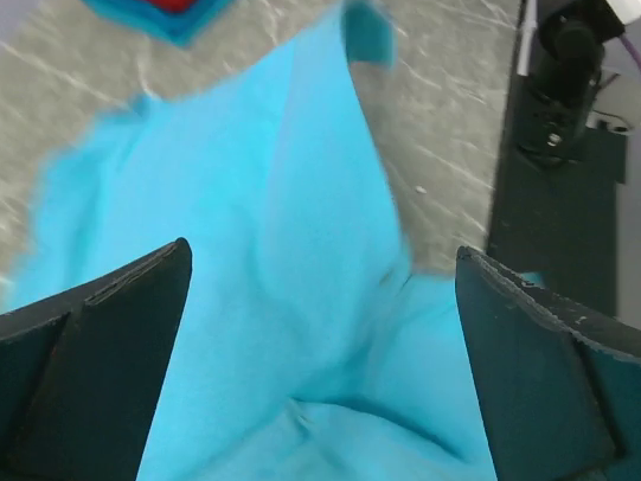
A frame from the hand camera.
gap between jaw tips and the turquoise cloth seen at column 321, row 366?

9.9 inches

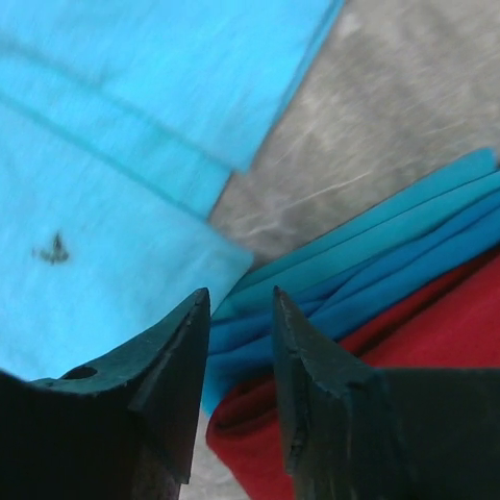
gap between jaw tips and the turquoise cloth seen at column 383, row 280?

2.4 inches

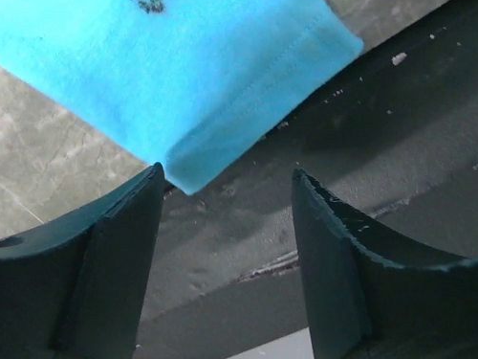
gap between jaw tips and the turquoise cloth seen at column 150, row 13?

2.7 inches

